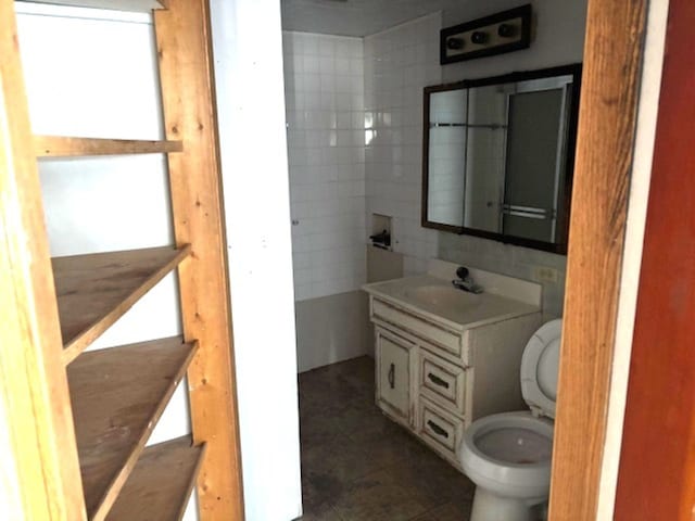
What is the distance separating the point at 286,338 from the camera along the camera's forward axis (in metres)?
2.01

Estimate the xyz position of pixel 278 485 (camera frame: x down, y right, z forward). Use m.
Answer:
(0.95, -0.29, 2.11)

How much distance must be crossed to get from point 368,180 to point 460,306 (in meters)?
1.29

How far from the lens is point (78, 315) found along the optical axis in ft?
2.53

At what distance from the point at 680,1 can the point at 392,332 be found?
229 centimetres

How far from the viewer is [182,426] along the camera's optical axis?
4.97ft

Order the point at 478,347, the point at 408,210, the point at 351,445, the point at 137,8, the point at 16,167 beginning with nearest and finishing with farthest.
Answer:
the point at 16,167, the point at 137,8, the point at 478,347, the point at 351,445, the point at 408,210

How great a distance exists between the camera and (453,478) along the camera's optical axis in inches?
95.7

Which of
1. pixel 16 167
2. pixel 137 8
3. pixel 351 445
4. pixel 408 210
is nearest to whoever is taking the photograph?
pixel 16 167

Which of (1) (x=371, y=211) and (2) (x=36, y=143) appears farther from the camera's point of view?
(1) (x=371, y=211)

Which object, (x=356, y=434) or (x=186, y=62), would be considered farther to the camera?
(x=356, y=434)

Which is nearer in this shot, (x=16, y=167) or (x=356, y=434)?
(x=16, y=167)

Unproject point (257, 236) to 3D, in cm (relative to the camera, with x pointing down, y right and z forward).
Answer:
(-9, -34, 190)

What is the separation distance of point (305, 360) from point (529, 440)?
6.16 ft

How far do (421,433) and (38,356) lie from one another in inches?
94.7

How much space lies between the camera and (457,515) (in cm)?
219

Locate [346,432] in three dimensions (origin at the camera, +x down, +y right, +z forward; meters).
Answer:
(0.99, 0.00, 2.85)

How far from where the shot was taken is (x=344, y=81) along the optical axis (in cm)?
341

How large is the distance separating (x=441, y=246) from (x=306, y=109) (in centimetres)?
128

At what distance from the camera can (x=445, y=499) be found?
228 cm

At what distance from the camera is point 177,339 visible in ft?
4.67

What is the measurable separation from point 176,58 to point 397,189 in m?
2.18

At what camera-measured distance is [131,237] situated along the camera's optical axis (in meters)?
1.36
